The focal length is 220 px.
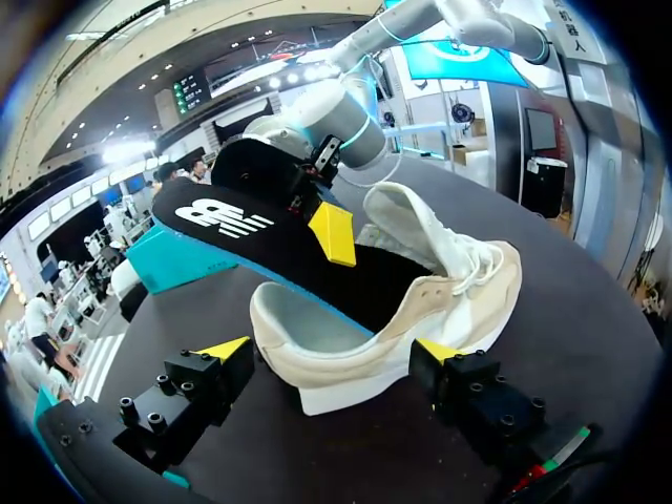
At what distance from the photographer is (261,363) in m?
0.23

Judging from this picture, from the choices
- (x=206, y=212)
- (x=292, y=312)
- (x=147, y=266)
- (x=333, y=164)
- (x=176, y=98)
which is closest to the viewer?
(x=206, y=212)

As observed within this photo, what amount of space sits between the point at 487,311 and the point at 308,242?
0.16 meters

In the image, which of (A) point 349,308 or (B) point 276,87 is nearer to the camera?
(A) point 349,308

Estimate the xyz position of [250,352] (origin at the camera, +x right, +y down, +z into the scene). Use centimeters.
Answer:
(-4.0, 4.6, 9.5)

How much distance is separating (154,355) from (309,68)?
6.87 m

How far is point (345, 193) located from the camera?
0.64 m

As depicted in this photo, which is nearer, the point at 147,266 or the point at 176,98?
the point at 147,266

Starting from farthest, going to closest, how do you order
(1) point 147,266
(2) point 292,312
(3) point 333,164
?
(1) point 147,266 > (3) point 333,164 > (2) point 292,312

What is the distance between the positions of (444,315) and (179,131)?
7529mm

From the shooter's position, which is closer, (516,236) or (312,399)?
(312,399)

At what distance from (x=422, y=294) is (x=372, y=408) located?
0.388 ft

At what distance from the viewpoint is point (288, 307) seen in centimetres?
16.1

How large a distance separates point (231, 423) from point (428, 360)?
216 millimetres

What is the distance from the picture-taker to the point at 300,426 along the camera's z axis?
161 mm

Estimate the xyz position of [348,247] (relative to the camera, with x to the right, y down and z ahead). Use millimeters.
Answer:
(9, -6, 138)

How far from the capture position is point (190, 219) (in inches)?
3.95

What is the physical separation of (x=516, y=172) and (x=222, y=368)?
2282 mm

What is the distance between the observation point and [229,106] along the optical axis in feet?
15.49

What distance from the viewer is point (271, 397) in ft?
0.63

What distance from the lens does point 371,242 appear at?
0.615 ft

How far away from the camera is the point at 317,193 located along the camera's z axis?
16.0 centimetres

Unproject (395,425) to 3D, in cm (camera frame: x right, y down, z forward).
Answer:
(5.2, 14.3, 14.4)
